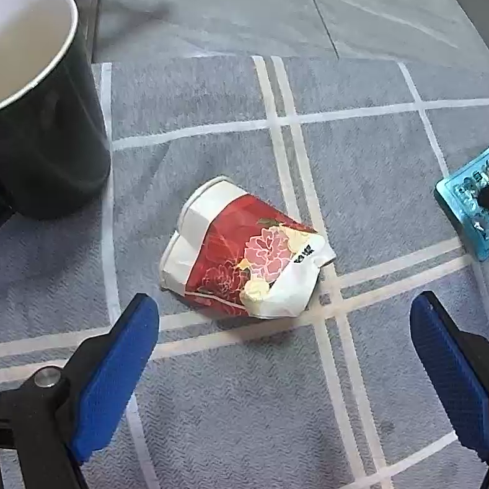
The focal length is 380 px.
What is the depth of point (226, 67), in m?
0.27
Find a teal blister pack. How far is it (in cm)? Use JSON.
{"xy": [483, 229], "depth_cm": 26.5}
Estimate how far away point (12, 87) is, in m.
0.15
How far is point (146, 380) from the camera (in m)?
0.18
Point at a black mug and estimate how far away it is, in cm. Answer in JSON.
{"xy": [5, 77], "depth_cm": 14.7}
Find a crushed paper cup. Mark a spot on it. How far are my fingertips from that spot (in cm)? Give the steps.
Where the fingertips would meet: pixel (284, 303), depth ≈ 13.1 cm
Crushed paper cup: pixel (235, 254), depth ≈ 18.7 cm
Forward = object depth - fingertip depth = 18.7 - 13.1 = 5.6 cm
Right of the fingertips ≈ -2.4 cm
Down from the fingertips ≈ -1.0 cm
Straight-line distance = √(forward² + right² + down²) = √(5.6² + (-2.4)² + (-1.0)²) = 6.2 cm
